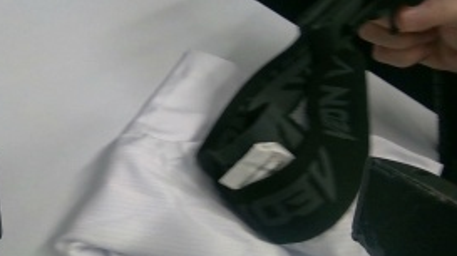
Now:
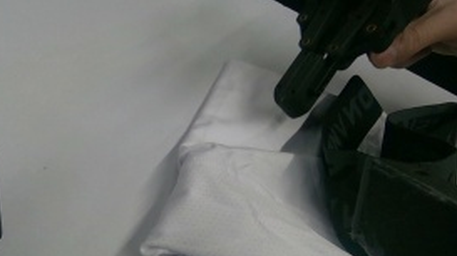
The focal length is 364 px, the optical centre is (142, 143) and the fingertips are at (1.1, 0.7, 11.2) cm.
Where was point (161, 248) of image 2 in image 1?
[78, 242]
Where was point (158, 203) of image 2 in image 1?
[87, 193]
